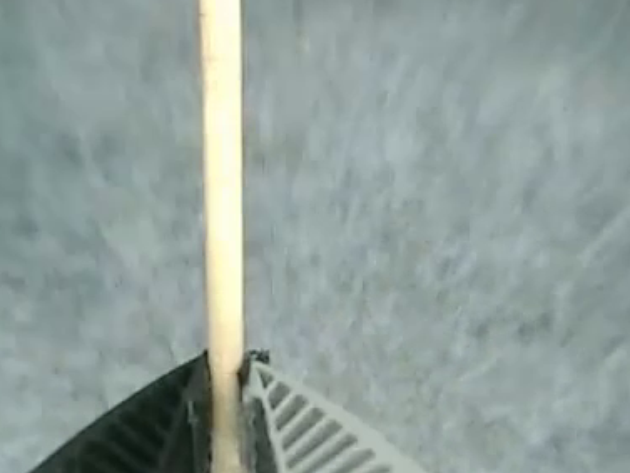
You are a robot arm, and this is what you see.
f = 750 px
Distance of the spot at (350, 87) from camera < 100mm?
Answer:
nope
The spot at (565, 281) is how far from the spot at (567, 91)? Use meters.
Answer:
~0.048m
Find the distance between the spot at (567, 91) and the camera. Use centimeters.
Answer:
~19.4cm
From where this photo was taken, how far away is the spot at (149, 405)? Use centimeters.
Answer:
~11.4cm
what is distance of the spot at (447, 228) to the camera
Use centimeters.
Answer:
~19.8cm
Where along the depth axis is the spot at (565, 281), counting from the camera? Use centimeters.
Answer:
~20.0cm
